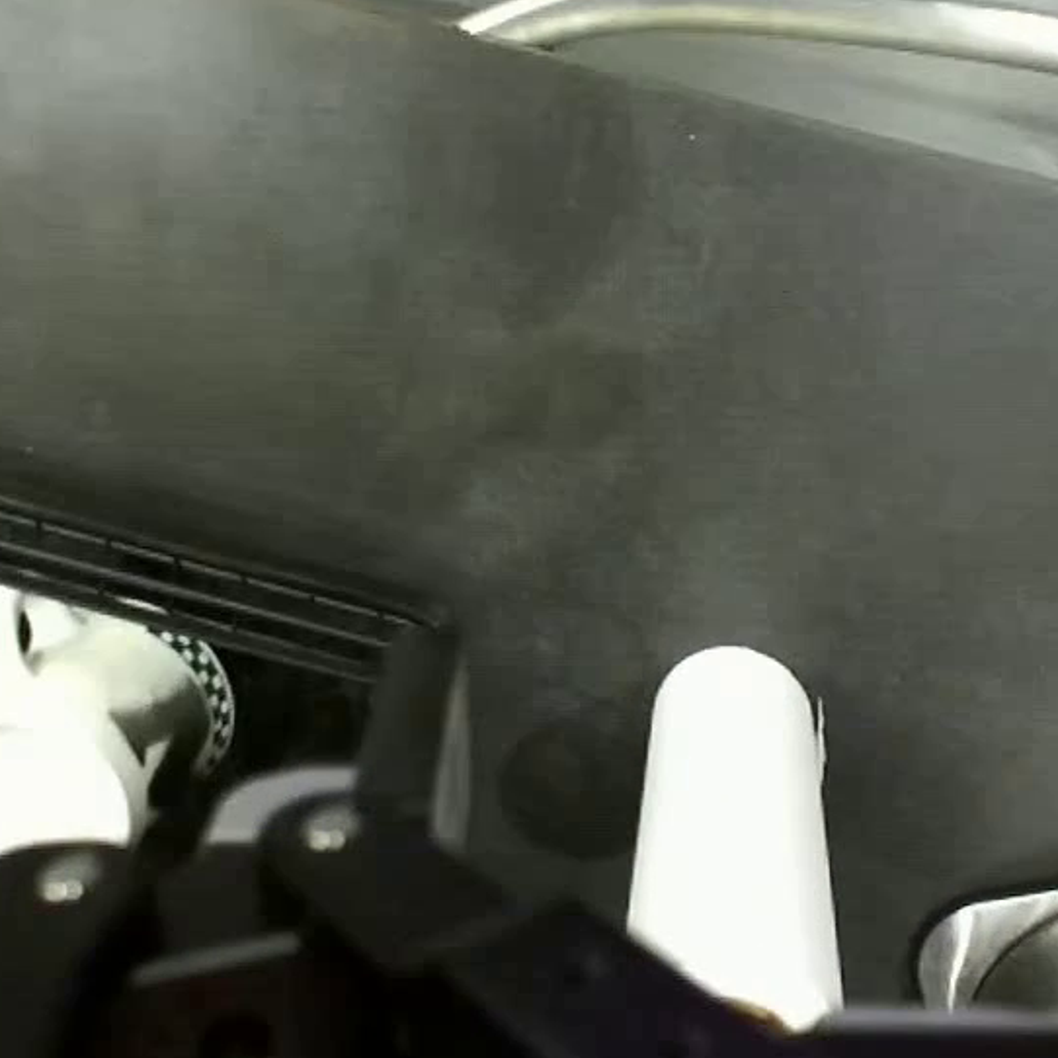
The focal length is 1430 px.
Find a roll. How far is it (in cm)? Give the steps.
Position in the image: (729, 863)
Edges: (635, 847), (824, 832)
Size in the image = √((824 − 635)² + (847 − 832)²) = 190 px
Actual size ≈ 6.2 cm
Distance from the camera = focal length × actual size / size in the image = 1430 × 6.2 / 190 = 46.7 cm
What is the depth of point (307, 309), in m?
0.55
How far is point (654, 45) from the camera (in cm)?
59.5
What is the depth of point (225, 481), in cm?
57.6
